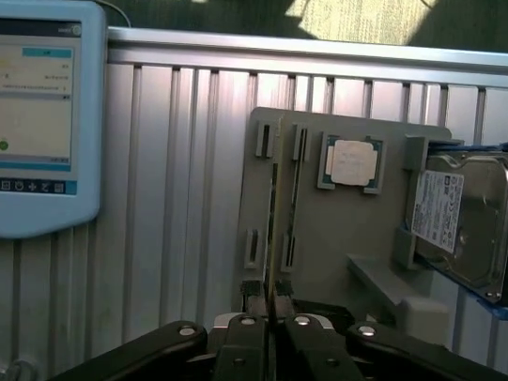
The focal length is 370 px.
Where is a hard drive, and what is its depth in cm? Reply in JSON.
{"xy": [472, 226], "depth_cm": 26.6}
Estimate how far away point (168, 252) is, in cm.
38.9
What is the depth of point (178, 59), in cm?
38.2
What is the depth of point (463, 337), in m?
0.396
